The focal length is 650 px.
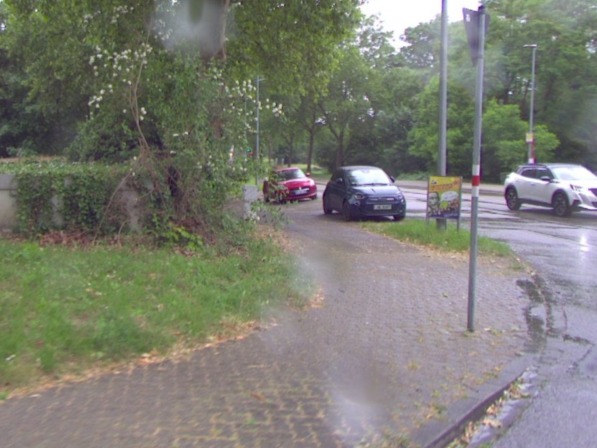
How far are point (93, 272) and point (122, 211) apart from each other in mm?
2478

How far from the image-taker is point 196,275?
749 cm

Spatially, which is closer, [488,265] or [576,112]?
[488,265]

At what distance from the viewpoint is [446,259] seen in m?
11.4

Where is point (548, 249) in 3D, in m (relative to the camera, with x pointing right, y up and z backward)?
(4.59, -0.41, -13.60)

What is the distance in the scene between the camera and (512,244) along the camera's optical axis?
13032 mm

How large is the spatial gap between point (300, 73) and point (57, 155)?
18.2m

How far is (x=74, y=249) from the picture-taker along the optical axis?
8.25m

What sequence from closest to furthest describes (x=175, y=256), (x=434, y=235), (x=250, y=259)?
(x=175, y=256)
(x=250, y=259)
(x=434, y=235)

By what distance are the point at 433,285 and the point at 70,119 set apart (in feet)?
92.3

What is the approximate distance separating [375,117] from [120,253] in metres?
66.2

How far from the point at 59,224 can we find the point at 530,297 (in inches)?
250

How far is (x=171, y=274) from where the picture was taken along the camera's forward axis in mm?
7268

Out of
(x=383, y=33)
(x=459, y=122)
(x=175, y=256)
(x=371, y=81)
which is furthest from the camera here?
(x=383, y=33)

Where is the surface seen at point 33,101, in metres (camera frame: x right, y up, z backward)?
(-14.19, 6.29, -32.81)

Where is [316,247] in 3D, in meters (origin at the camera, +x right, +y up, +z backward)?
(0.29, -0.40, -12.39)

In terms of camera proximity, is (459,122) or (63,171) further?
(459,122)

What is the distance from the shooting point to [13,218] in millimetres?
9158

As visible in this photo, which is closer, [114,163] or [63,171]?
[63,171]

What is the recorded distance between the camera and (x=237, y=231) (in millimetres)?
11436

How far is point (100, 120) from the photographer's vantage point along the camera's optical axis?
37.4ft

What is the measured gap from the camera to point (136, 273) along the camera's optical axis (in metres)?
7.24

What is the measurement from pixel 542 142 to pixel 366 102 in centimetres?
2360
